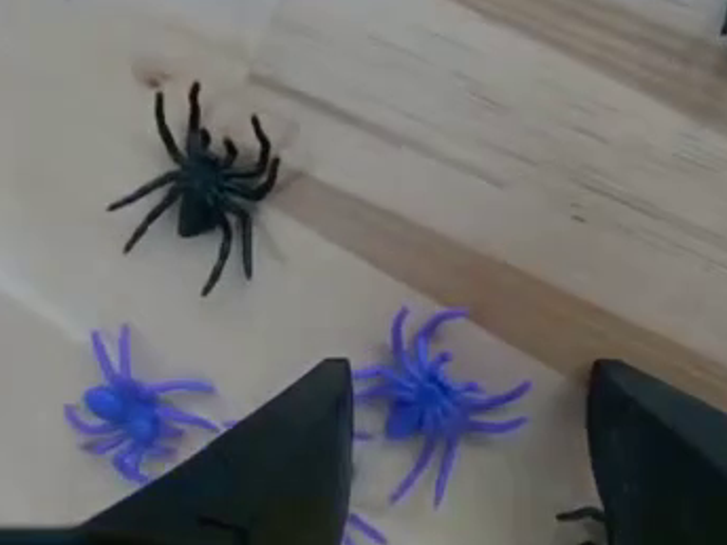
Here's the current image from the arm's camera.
What is the distance between the camera and point (210, 208)?
1. 2 inches
2. 5 inches
2. 5 inches
What is the distance between the camera and point (613, 290)?
1. 2 inches
2. 7 inches
3. 4 inches
3. 4 inches
What is the distance between the camera and point (159, 83)?
5 inches
